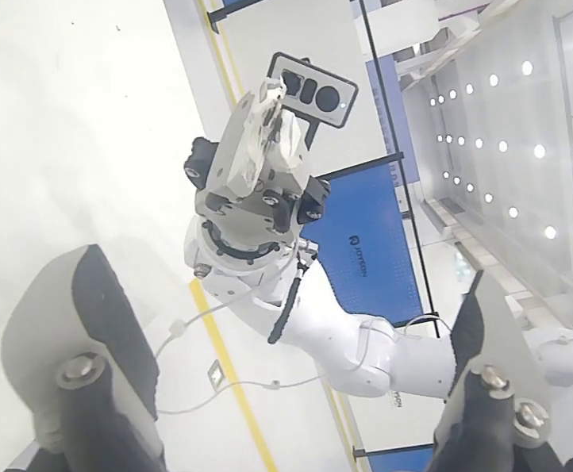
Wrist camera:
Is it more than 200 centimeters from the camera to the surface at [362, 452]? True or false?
true
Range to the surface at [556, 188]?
Maybe 538 centimeters.
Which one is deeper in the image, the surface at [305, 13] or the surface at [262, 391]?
The surface at [305, 13] is more distant.
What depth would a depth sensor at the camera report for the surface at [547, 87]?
Around 509 centimeters.
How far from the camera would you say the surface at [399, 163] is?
316 centimeters.
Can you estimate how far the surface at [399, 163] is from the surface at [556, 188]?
Around 376 centimeters, point to point.
